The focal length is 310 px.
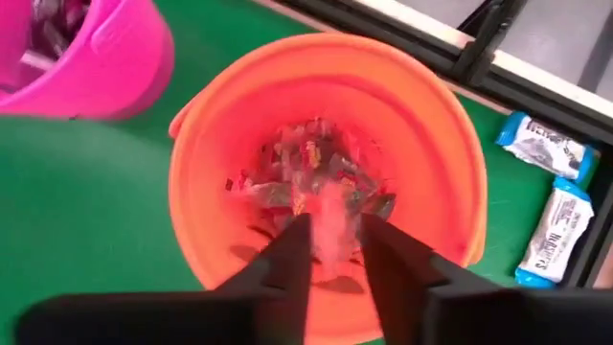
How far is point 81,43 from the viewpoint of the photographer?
0.15 metres

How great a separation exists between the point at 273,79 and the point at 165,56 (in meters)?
0.13

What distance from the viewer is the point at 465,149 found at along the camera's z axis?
157mm

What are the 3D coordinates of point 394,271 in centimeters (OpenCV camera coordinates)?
(2.0, 2.4, 7.6)

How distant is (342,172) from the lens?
0.21 m

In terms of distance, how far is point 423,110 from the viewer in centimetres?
17.0

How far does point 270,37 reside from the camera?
0.27 m

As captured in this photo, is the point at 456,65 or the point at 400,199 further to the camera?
the point at 456,65

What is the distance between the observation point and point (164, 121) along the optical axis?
26.5cm

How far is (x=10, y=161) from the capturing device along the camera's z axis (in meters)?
0.26

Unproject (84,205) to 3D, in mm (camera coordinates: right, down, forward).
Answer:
(-194, 27, 264)

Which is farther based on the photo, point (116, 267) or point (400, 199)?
point (116, 267)

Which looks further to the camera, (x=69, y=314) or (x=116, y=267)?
(x=116, y=267)

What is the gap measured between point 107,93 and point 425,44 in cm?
23.7

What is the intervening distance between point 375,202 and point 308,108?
0.264 ft

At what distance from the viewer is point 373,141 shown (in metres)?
0.21

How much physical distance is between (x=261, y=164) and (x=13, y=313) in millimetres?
248
